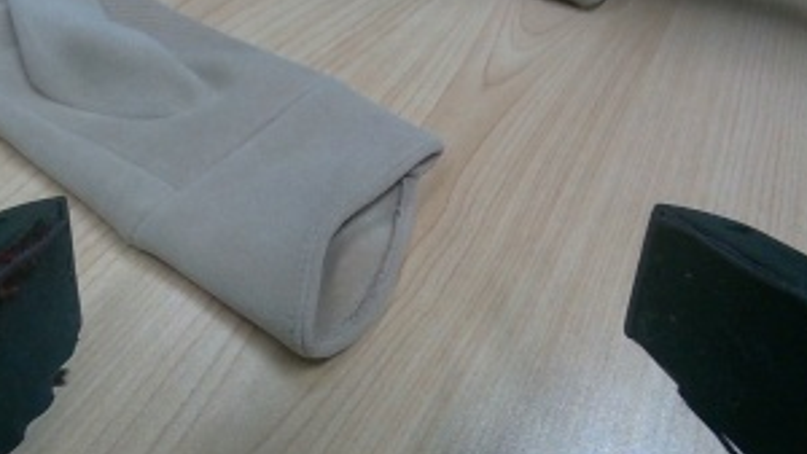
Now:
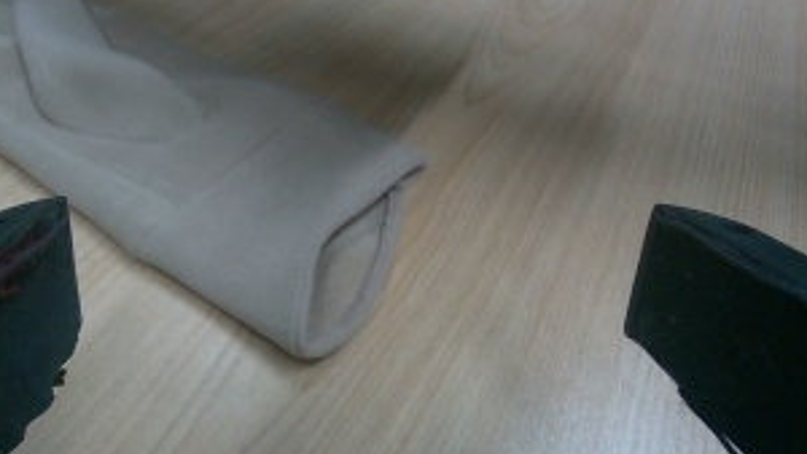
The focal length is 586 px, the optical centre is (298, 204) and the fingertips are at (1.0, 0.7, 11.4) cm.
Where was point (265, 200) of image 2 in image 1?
[270, 184]
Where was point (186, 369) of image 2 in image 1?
[183, 366]
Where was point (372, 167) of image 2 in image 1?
[386, 152]
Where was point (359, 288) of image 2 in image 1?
[370, 283]
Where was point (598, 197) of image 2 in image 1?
[624, 190]
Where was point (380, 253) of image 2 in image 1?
[393, 245]
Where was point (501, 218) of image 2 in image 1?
[521, 210]
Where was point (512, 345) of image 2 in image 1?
[533, 347]
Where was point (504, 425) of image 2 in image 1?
[524, 435]
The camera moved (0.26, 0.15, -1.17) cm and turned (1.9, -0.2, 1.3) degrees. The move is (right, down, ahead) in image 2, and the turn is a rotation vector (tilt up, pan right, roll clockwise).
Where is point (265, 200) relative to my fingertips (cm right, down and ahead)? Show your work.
Same point in image 1: (270, 184)
Lens distortion: small
Without the rotation = (270, 184) rotated by (-1.9, 0.2, -1.3) degrees = (272, 204)
Shift in x = 272 − 265 = 7 px, too small to triangulate
Depth ≈ 18.4 cm
Right of the camera = (x − centre x) × depth ÷ focal length = (265 − 298) × 18.4 ÷ 586 = -1.0 cm
Down from the camera = (y − centre y) × depth ÷ focal length = (200 − 204) × 18.4 ÷ 586 = -0.1 cm
Offset = (right, down, depth) − fingertips = (-1.0, -0.1, 18.4) − (1.0, 0.7, 11.4) = (-2.0, -0.8, 7.0) cm
Would the fingertips close on that exact spot? no
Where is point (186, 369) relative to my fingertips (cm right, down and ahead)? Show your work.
Same point in image 1: (183, 366)
Lens distortion: small
Without the rotation = (183, 366) rotated by (-1.9, 0.2, -1.3) degrees = (188, 390)
Shift in y = 390 − 369 = 21 px
Pixels from centre = 390 − 204 = 186 px
Depth = (focal length × move down − pixels from centre × move ahead) ÷ shift = (586 × 0.15 − 186 × (-1.17)) ÷ 21 = (87.9 − (-217.62)) ÷ 21 = 305.52 ÷ 21 = 14.5 cm
Right of the camera = (x − centre x) × depth ÷ focal length = (186 − 298) × 14.5 ÷ 586 = -2.8 cm
Down from the camera = (y − centre y) × depth ÷ focal length = (369 − 204) × 14.5 ÷ 586 = 4.1 cm
Offset = (right, down, depth) − fingertips = (-2.8, 4.1, 14.5) − (1.0, 0.7, 11.4) = (-3.8, 3.4, 3.1) cm
Would the fingertips close on that exact spot? no
